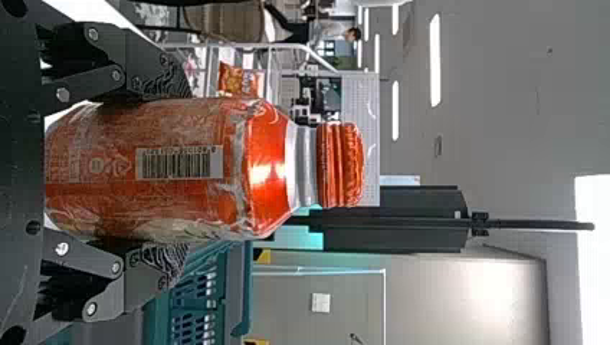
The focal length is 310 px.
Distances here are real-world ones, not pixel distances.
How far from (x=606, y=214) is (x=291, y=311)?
6.460 ft

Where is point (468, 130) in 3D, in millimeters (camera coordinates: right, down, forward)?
(1772, -448, 3368)

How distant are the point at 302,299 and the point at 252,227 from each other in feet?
7.47

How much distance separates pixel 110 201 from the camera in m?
0.13

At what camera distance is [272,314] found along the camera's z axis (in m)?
2.23

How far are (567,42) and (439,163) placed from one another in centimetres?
211.0

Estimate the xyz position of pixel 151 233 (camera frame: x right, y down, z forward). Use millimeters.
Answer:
(-69, 28, 139)

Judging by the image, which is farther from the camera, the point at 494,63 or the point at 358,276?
the point at 494,63

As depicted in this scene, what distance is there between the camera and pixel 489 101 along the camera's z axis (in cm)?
298.5

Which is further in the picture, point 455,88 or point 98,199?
point 455,88

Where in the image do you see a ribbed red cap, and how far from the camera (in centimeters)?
(341, 166), 13.7 centimeters

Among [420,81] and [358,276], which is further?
[420,81]

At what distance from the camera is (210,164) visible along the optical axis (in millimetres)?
123

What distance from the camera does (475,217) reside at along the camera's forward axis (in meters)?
1.45

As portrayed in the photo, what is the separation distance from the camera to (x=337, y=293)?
2.21m

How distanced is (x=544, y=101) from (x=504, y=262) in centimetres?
121.4

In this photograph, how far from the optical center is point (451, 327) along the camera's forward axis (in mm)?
2127

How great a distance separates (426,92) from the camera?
4.70 meters
